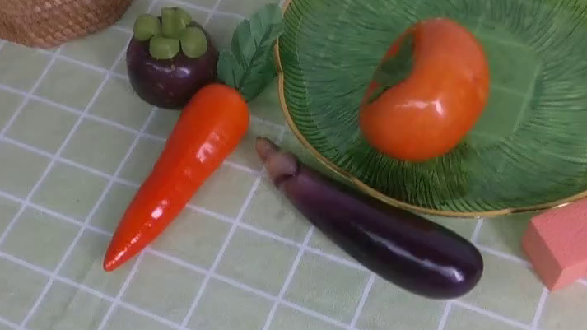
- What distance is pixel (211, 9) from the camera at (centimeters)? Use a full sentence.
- Relative to the camera, pixel (211, 9) sits at a depth of 58.5 centimeters.
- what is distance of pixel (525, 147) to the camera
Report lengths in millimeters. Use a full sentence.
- The z-distance from the camera to pixel (525, 147) is 494 millimeters.
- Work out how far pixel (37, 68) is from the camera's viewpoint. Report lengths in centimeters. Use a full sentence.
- Pixel (37, 68) has a depth from the camera of 57.1 centimeters.
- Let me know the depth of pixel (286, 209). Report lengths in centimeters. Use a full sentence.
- The camera sees pixel (286, 209) at a depth of 48.8 centimeters.
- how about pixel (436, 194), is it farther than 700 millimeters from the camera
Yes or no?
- no
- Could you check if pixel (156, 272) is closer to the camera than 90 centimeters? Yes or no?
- yes
